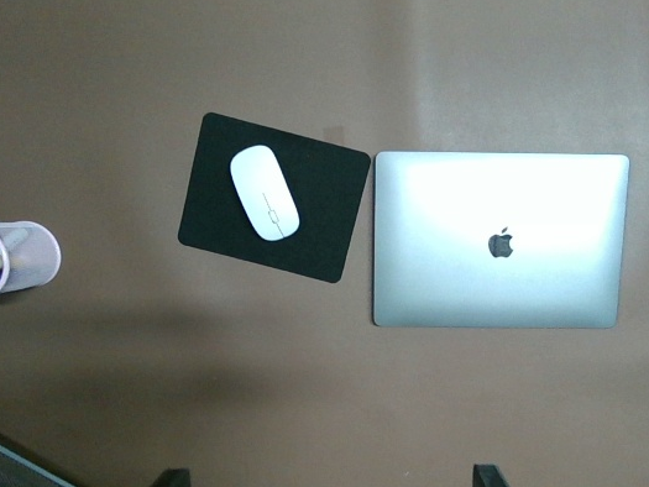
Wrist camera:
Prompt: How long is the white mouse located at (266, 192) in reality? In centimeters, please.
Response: 11.4 cm

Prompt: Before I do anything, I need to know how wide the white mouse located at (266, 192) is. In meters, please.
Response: 0.055 m

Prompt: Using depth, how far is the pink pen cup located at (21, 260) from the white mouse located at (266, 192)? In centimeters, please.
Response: 29.3 cm

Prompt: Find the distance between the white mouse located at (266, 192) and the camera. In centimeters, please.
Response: 56.4 cm

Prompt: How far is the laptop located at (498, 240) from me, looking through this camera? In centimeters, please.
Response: 58.1 cm

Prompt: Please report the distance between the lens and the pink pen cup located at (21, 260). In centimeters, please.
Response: 54.9 cm

